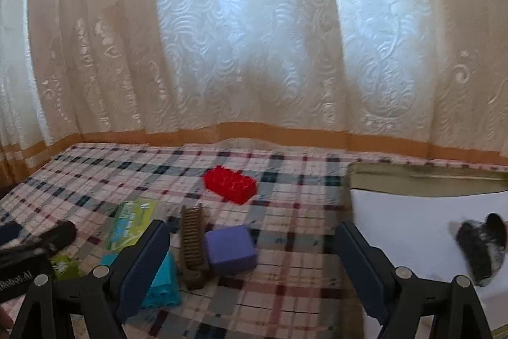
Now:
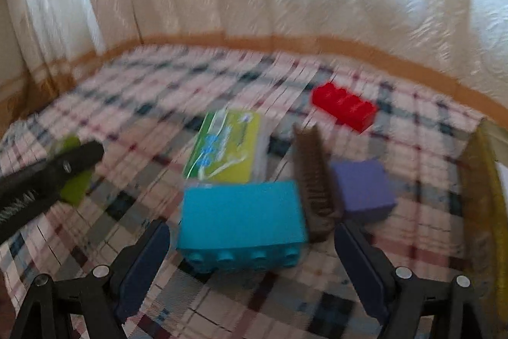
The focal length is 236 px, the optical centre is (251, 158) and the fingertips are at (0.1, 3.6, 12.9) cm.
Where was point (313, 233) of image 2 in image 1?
[188, 282]
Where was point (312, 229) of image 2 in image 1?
[186, 279]
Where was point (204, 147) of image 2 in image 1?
[115, 229]
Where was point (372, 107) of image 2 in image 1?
[252, 180]
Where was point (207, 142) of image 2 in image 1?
[118, 225]
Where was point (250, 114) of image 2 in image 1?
[149, 203]
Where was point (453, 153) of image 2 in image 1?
[336, 201]
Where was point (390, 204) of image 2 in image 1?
[251, 255]
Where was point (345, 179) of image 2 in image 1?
[211, 241]
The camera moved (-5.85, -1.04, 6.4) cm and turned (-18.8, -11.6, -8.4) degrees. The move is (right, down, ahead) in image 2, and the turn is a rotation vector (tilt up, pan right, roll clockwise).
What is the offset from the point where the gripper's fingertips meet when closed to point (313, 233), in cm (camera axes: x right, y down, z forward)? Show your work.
Match in image 1: (188, 282)
Lens distortion: too large to triangulate
Estimated depth ≈ 12.8 cm
Right of the camera ≈ 3.6 cm
Down from the camera ≈ 4.3 cm
Offset = (right, down, depth) − fingertips = (3.6, 4.3, 12.8) − (0.1, 3.6, 12.9) = (3.5, 0.7, -0.1) cm
Would the fingertips close on that exact spot? maybe
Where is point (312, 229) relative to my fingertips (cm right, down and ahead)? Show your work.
Match in image 1: (186, 279)
Lens distortion: too large to triangulate
Estimated depth ≈ 12.6 cm
Right of the camera ≈ 3.4 cm
Down from the camera ≈ 4.0 cm
Offset = (right, down, depth) − fingertips = (3.4, 4.0, 12.6) − (0.1, 3.6, 12.9) = (3.3, 0.4, -0.3) cm
Would the fingertips close on that exact spot? maybe
